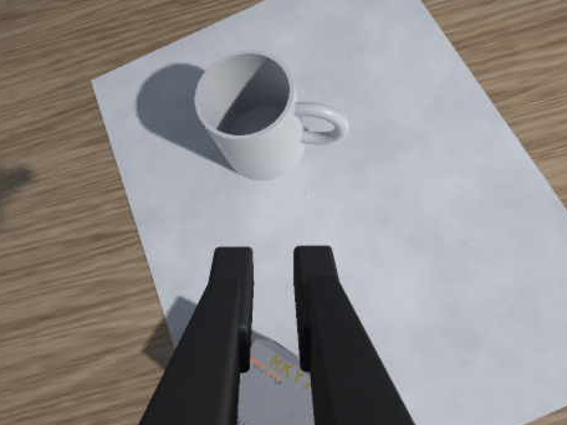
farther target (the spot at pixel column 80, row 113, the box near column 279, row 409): The spot at pixel column 80, row 113
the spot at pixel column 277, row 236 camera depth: 0.370 meters
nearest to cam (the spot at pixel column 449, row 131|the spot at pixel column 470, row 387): The spot at pixel column 470, row 387
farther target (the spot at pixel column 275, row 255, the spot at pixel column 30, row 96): The spot at pixel column 30, row 96
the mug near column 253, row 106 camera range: 0.396 meters
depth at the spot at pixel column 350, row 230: 0.363 meters
